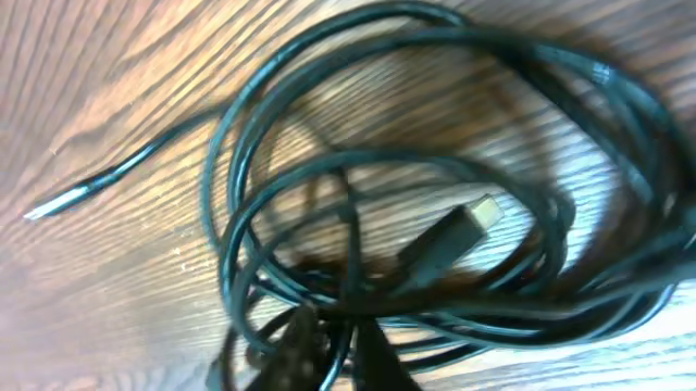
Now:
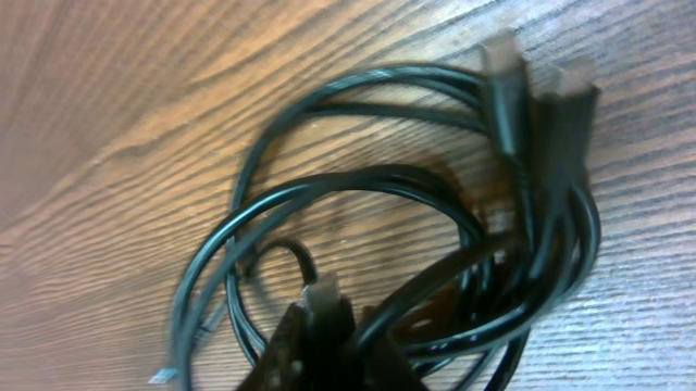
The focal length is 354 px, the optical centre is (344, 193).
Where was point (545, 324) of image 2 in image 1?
hidden
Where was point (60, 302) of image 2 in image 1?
[59, 287]
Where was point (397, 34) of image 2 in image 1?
out of view
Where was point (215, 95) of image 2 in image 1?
[153, 69]
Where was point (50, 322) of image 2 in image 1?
[56, 305]
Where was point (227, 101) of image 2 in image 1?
[167, 75]
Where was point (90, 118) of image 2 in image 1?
[33, 107]
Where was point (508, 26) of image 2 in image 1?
out of view
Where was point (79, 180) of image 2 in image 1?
[42, 171]
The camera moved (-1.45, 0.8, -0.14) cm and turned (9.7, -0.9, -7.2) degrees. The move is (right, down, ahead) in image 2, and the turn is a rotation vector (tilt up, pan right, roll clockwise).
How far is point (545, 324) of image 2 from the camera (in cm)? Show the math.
Same point in image 1: hidden, so can't triangulate
Depth ≈ 11.9 cm
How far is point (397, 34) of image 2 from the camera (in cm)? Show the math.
Same point in image 1: out of view, so can't triangulate
Depth ≈ 11.6 cm
